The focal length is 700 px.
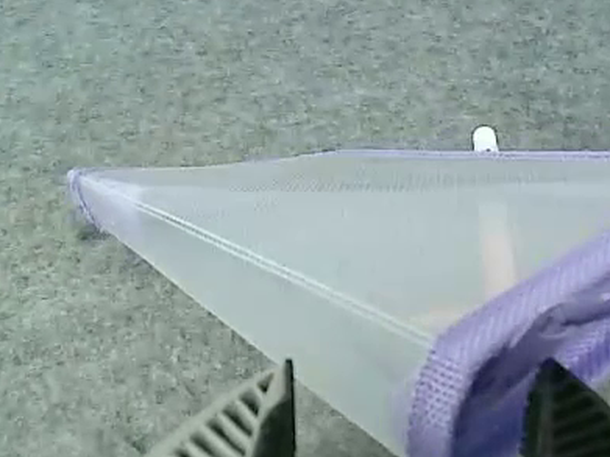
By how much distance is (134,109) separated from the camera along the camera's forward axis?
14.60 inches

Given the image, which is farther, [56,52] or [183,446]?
[56,52]

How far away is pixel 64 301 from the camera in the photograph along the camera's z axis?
0.300 meters

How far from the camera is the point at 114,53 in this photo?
0.398m

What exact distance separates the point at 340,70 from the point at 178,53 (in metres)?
0.089

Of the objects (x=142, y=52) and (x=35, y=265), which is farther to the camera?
(x=142, y=52)

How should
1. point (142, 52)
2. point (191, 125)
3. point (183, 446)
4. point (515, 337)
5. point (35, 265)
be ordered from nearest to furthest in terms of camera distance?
point (183, 446), point (515, 337), point (35, 265), point (191, 125), point (142, 52)

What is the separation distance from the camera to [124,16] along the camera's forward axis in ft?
1.372

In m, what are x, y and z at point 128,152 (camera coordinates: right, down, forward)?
(-0.085, -0.037, 0.352)

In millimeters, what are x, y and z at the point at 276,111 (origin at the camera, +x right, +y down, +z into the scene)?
(-14, -60, 367)

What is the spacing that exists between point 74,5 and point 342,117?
7.03 inches

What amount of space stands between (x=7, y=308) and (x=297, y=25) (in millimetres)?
220

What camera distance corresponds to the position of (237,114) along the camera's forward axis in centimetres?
36.7

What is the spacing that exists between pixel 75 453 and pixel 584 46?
0.331 meters

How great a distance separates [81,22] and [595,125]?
0.942ft

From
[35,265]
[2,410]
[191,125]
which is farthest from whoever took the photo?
[191,125]

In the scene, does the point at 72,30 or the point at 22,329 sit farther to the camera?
the point at 72,30

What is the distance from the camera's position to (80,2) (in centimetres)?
42.7

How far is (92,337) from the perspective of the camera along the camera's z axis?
0.289 metres

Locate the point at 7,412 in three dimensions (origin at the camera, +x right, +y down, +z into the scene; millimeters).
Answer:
(-112, 69, 270)

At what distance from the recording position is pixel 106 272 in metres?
0.309

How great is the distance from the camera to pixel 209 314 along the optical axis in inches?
11.60
